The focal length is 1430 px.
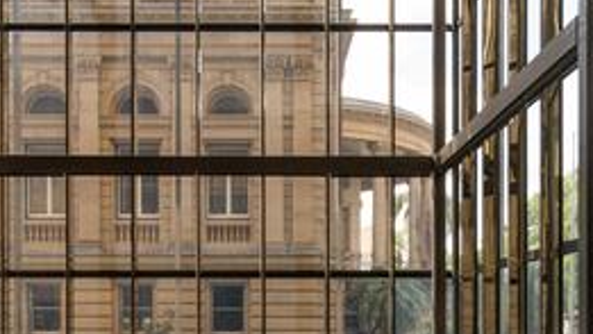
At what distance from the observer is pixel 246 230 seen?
21440 mm

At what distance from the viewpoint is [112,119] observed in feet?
70.7

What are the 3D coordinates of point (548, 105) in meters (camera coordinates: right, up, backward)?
(2.49, 0.61, -14.07)

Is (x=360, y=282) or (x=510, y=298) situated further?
(x=360, y=282)

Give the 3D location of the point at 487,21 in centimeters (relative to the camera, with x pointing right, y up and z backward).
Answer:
(239, 182, -1780)

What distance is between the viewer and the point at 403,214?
71.1ft

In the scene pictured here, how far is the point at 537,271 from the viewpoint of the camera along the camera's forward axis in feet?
48.1

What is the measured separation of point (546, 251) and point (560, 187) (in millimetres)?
736

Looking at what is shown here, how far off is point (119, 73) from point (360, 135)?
12.4 feet

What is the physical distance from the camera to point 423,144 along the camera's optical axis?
21593mm

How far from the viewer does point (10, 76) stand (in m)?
21.4

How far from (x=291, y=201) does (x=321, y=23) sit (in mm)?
2740

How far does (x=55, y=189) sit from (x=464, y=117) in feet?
20.5

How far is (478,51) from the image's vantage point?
1873 centimetres

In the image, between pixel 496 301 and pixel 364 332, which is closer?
pixel 496 301

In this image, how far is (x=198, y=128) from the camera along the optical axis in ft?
70.7

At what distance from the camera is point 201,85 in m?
21.6

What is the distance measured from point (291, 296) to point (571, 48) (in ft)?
32.8

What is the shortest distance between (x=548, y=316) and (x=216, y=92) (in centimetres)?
900

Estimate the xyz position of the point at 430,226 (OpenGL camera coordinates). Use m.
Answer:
(2.01, -0.88, -21.38)

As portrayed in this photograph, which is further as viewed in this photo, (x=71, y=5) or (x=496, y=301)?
(x=71, y=5)
